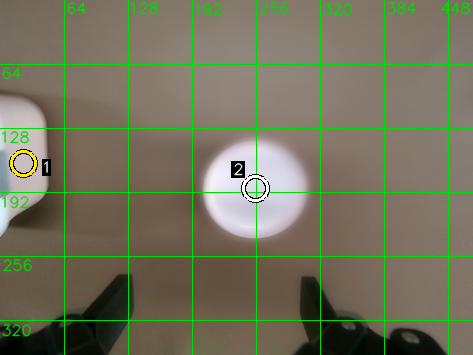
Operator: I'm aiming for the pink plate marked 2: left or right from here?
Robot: Right
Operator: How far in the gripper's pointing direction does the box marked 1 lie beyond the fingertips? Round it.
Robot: Approximately 28 cm
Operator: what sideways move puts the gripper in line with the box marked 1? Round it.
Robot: 32 cm left
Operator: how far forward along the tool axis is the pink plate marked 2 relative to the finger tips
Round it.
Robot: Approximately 37 cm
